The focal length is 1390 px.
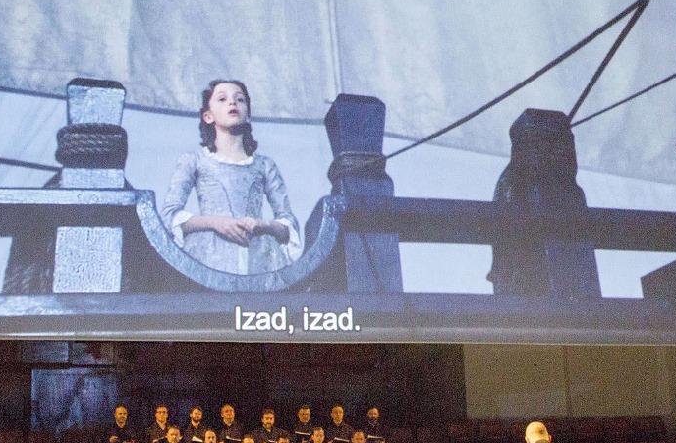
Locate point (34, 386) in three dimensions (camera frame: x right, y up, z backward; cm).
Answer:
(-384, -209, -1772)

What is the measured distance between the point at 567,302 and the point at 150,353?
31.7ft

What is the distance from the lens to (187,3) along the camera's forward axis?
9.53 metres

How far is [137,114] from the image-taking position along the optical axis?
30.0 ft

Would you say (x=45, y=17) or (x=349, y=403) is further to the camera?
(x=349, y=403)

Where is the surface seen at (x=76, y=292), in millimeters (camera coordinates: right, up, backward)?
(-1624, -438, -8647)

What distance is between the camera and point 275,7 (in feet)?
31.6

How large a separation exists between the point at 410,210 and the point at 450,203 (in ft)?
0.98

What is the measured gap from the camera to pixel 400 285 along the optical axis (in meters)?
9.10

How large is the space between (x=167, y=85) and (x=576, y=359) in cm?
899

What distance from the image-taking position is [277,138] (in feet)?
30.4

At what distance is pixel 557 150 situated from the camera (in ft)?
32.0

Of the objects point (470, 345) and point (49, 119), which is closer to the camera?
point (49, 119)

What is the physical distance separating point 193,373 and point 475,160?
946 centimetres

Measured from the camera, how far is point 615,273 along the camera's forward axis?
9431mm

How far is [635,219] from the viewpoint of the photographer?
966 centimetres

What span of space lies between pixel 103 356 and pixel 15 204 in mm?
9273

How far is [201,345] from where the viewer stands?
730 inches

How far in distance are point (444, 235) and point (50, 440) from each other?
7.61 meters

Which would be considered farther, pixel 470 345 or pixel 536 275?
pixel 470 345

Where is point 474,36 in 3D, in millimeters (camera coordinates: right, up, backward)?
(984, 1336, -10000)
